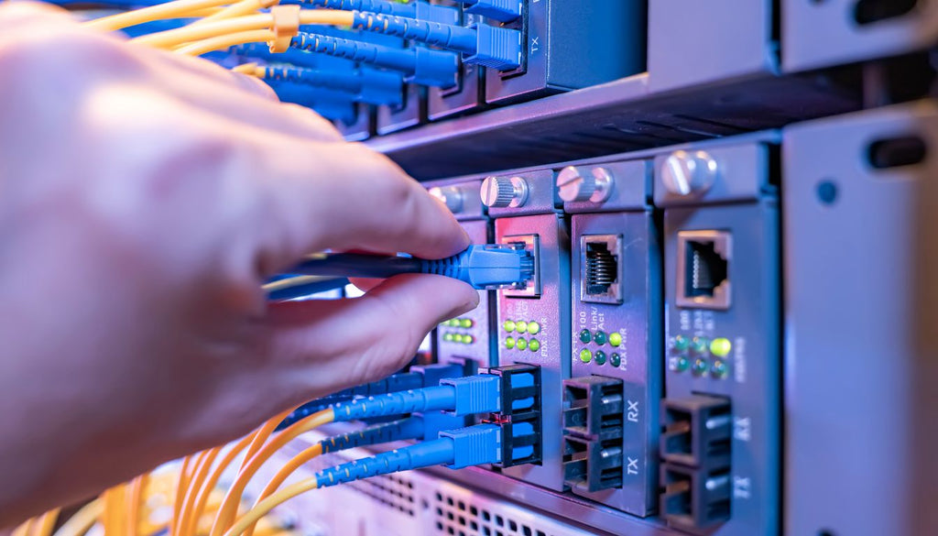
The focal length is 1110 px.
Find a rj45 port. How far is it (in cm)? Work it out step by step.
Pixel: (703, 269)
Opposite edges: (703, 231), (704, 308)
Size in pixels = √((704 − 703)² + (308 − 231)²) = 77 px
Real size ≈ 1.6 cm
Distance = focal length × real size ÷ size in pixels = 1110 × 1.6 ÷ 77 = 23.1 cm
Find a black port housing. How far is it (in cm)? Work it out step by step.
Pixel: (593, 432)
Opposite edges: (592, 491), (594, 376)
Size in pixels = √((594 − 592)² + (491 − 376)²) = 115 px
Real size ≈ 2.6 cm
Distance = focal length × real size ÷ size in pixels = 1110 × 2.6 ÷ 115 = 25.1 cm
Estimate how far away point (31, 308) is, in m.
0.189
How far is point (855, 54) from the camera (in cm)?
20.9
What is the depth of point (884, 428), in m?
0.206
